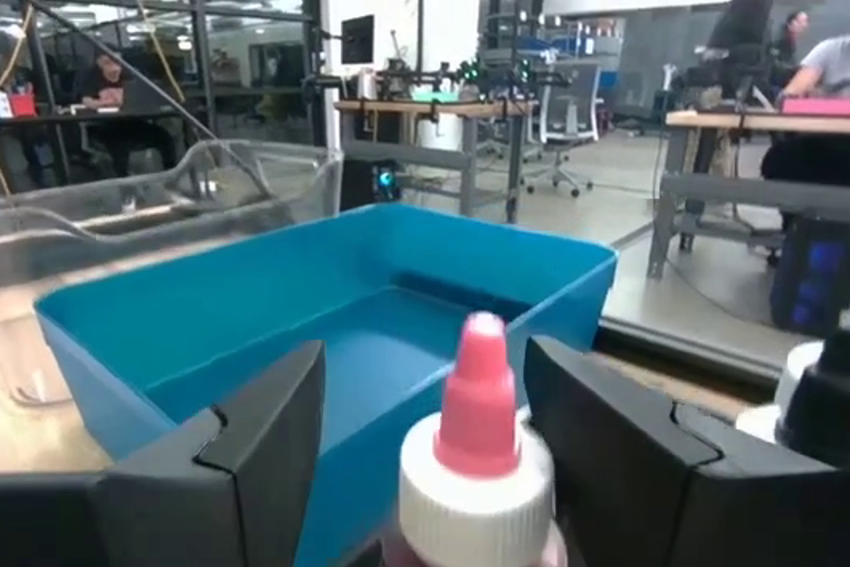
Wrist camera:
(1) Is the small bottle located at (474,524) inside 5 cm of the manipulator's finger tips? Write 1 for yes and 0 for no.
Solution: 1
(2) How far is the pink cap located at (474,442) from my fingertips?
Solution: 2 cm
